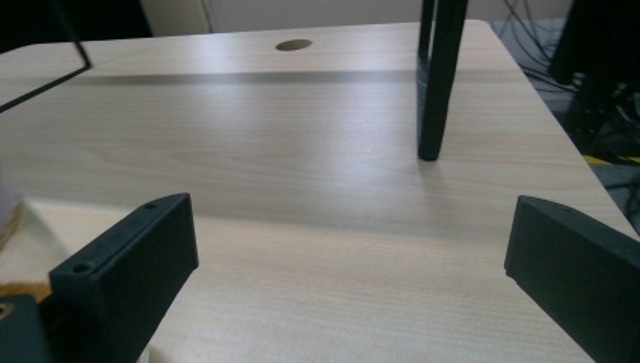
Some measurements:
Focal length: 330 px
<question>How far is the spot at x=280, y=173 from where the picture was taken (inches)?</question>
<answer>9.4 in</answer>
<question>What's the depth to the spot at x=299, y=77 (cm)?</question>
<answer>37.4 cm</answer>
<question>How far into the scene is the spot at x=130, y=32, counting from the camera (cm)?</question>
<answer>126.5 cm</answer>
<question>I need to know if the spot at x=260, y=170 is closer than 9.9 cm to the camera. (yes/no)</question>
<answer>No</answer>
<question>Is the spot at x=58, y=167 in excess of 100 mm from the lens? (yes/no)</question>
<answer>Yes</answer>
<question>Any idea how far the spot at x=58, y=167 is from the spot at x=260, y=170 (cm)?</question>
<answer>18.4 cm</answer>
